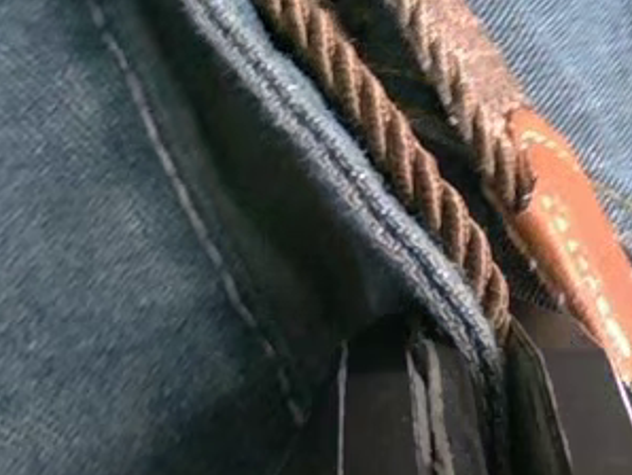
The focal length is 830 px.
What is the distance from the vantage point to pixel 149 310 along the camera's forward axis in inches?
3.82

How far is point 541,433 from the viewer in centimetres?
6.7

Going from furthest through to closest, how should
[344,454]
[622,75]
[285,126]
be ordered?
[622,75], [285,126], [344,454]

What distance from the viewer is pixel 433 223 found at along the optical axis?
0.083 m

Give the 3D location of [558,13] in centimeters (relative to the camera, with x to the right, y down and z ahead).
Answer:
(4.2, -3.9, 14.1)

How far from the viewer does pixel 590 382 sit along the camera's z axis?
2.75 inches

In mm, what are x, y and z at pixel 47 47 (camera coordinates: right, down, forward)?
(-31, -22, 101)

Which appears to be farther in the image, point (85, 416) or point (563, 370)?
point (85, 416)

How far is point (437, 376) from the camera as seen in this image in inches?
2.93

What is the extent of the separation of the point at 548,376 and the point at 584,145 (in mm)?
73

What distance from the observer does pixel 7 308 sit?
3.64 inches

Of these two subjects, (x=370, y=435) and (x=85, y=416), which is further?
(x=85, y=416)

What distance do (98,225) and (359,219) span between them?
3.2 centimetres

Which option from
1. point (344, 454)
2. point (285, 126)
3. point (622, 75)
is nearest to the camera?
point (344, 454)

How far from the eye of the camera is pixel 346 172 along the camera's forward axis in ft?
0.276

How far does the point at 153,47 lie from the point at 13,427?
0.152ft

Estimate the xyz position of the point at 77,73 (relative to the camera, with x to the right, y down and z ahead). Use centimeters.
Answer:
(-2.8, -1.9, 10.2)

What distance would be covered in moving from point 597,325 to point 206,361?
1.81 inches

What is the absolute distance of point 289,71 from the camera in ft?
0.287

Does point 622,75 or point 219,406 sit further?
point 622,75

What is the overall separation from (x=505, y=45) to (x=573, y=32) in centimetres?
1.7

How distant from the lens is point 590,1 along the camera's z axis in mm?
145
